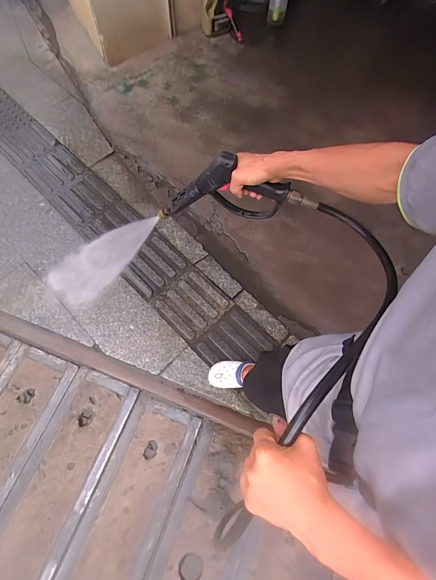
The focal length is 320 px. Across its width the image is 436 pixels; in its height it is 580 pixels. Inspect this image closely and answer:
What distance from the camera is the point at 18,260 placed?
1.50 m

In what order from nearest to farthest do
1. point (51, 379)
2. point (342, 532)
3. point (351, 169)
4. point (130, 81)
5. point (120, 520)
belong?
point (342, 532)
point (351, 169)
point (120, 520)
point (51, 379)
point (130, 81)

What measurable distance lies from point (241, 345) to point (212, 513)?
64.7 centimetres

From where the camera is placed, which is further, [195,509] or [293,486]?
[195,509]

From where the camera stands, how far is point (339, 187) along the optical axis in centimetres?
51.9

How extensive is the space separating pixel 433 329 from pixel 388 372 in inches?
2.75

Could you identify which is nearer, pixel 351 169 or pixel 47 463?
pixel 351 169

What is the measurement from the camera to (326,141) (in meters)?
1.88

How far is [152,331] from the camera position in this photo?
4.714 feet

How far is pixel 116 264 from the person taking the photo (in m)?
1.10

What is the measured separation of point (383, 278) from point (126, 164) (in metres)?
1.43

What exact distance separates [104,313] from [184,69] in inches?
52.00

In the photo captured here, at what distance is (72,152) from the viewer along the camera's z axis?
5.519 feet

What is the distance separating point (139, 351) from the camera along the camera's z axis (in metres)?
1.40

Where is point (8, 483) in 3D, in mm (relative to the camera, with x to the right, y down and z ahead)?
(-801, 742, 1205)

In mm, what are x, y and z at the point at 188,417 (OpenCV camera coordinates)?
(-120, 523, 1298)

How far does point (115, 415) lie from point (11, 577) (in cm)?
60.5

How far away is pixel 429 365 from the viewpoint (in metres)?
0.26

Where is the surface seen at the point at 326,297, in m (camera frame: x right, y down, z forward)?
(0.514, 0.037, 1.498)

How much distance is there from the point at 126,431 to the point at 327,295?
1.07m

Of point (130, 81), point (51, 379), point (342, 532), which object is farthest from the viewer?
point (130, 81)

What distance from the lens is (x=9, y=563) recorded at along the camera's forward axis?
1114 millimetres
